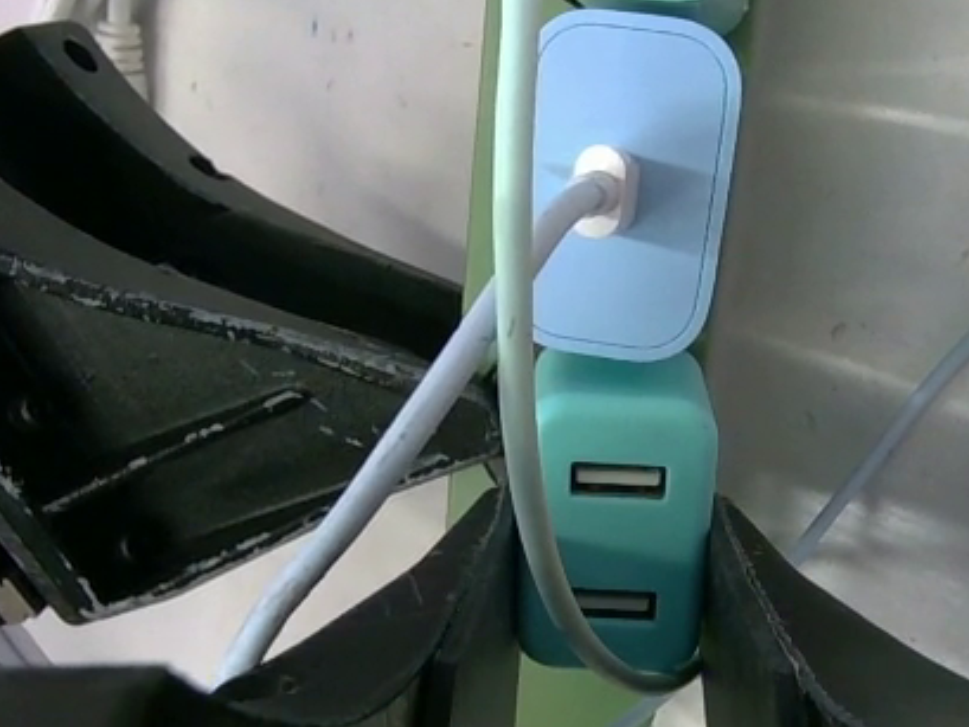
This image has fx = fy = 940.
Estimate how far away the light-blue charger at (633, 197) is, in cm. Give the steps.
Physical size ≈ 4.5 cm
Endpoints: (626, 358), (643, 15)
Apparent size = √((643 − 626)² + (358 − 15)²) = 343 px
Depth = focal length × physical size ÷ apparent size = 940 × 4.5 ÷ 343 = 12.3 cm
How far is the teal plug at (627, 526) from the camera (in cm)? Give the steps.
Physical size ≈ 4.3 cm
Endpoints: (627, 363), (627, 661)
Apparent size = 661 − 363 = 298 px
Depth = focal length × physical size ÷ apparent size = 940 × 4.3 ÷ 298 = 13.6 cm
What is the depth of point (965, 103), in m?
0.157
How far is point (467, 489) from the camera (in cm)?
18.2
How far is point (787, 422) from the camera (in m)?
0.188
